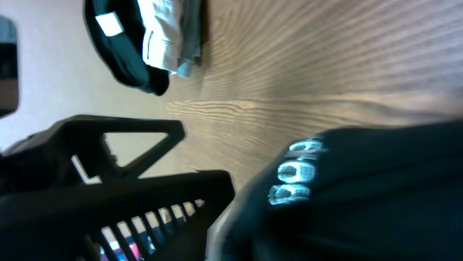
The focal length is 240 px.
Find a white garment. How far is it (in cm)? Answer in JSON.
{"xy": [161, 11], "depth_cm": 32.0}
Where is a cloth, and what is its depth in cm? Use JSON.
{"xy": [372, 209], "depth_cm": 15.2}
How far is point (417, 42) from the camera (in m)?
0.137
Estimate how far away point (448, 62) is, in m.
0.127
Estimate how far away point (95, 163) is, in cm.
16.9
